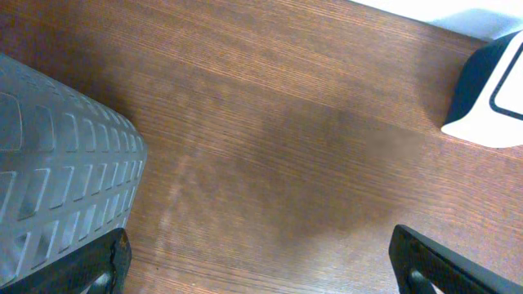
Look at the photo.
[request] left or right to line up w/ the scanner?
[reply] Right for the scanner.
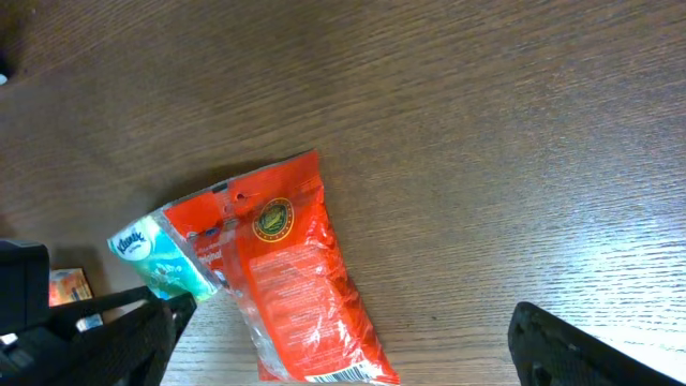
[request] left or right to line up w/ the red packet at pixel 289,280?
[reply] Left for the red packet at pixel 289,280.
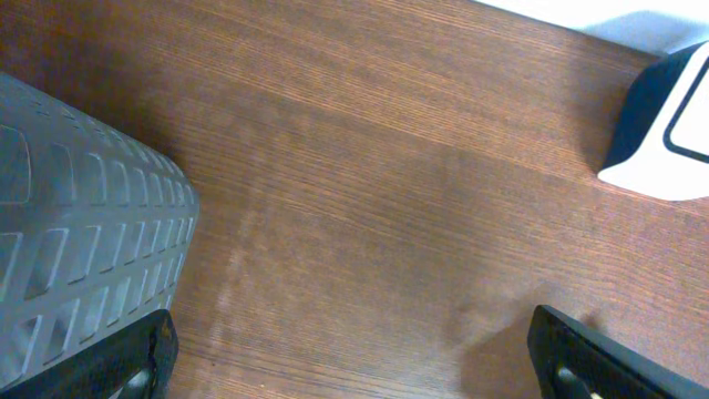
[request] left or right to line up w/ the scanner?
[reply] Right for the scanner.
